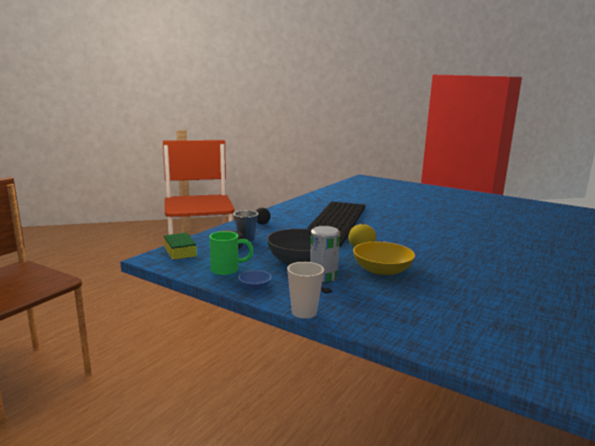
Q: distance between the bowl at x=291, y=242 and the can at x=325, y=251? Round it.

22cm

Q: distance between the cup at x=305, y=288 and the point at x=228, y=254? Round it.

28cm

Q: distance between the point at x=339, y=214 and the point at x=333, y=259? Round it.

52cm

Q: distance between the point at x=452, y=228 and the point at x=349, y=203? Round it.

38cm

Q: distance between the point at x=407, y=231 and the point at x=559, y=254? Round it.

43cm

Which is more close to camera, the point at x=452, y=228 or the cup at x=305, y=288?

The cup at x=305, y=288

